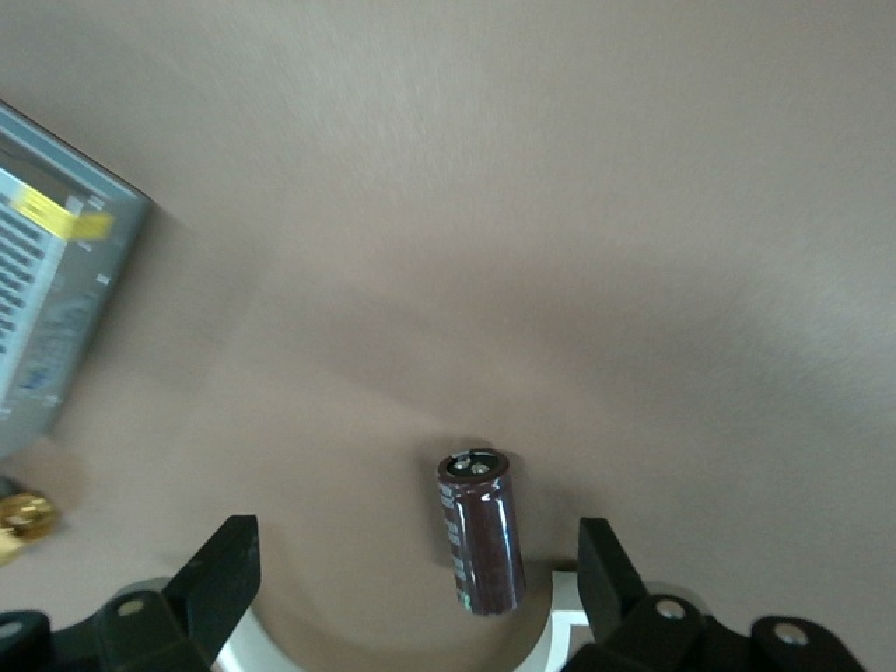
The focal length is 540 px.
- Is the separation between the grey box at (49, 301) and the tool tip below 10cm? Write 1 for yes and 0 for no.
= 0
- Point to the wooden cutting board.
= can't see any wooden cutting board
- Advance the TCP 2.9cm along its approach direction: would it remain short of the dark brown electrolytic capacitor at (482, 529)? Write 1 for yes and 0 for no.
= 1
